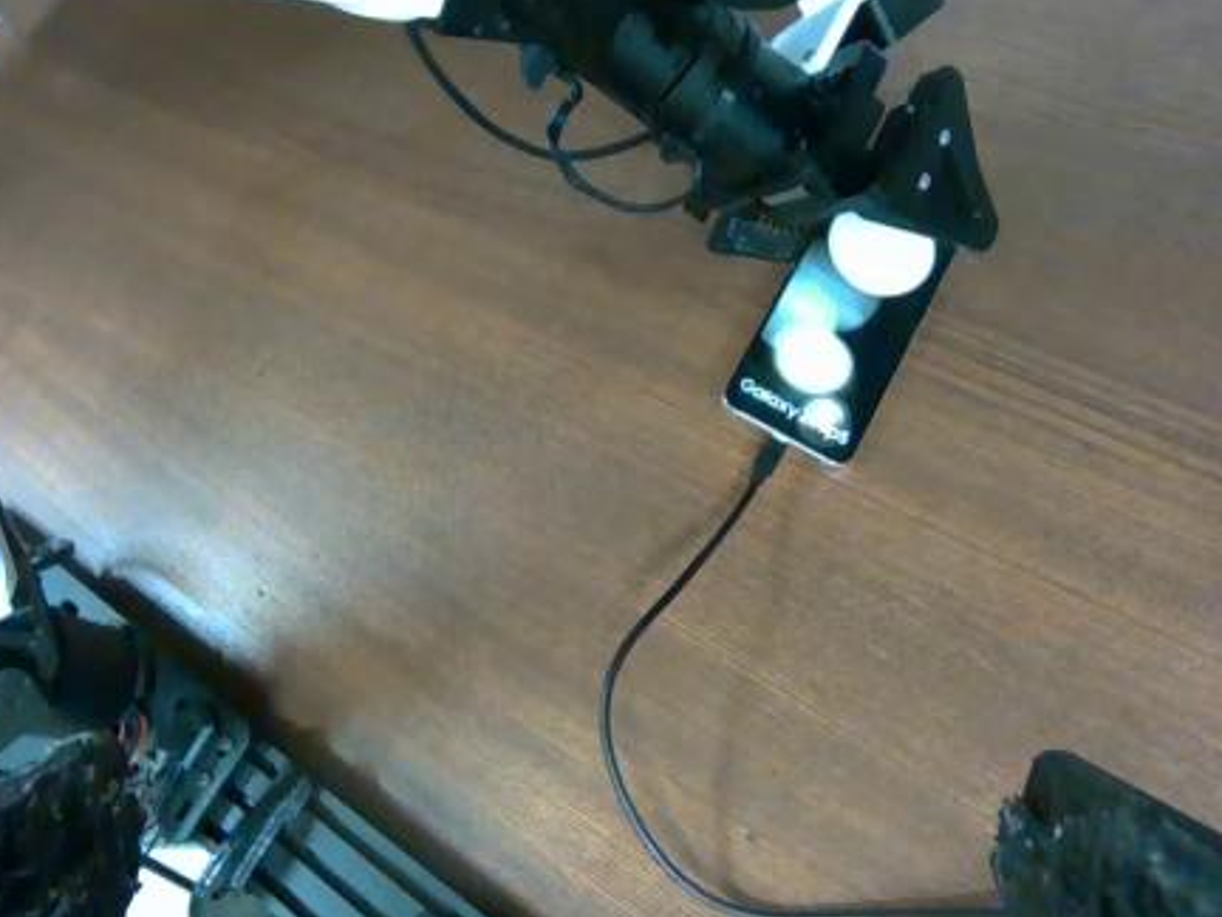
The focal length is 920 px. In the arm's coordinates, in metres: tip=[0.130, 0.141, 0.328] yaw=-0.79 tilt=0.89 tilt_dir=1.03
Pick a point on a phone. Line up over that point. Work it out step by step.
Phone: pixel (827, 352)
Going straight down, the gripper lands at: (817, 849)
Gap right in the image ~ 0.029 m
Gap up in the image ~ 0.236 m
Image right, in the arm's axes = (cos(yaw), sin(yaw)) = (cos(-0.79), sin(-0.79)) = (0.704, -0.710)
Image up, in the arm's axes = (-sin(yaw), cos(yaw)) = (0.710, 0.704)
Move = gap right * image right + gap up * image up = 0.029 * (0.704, -0.710) + 0.236 * (0.710, 0.704) = (0.188, 0.146) m
Target = tip + move = (0.130, 0.141) + (0.188, 0.146) = (0.318, 0.287) m
Distance to move = sqrt(0.188**2 + 0.146**2) = 0.238 m
Lined up before moving (within 0.02 m)? 0.238 >= 0.02, so no
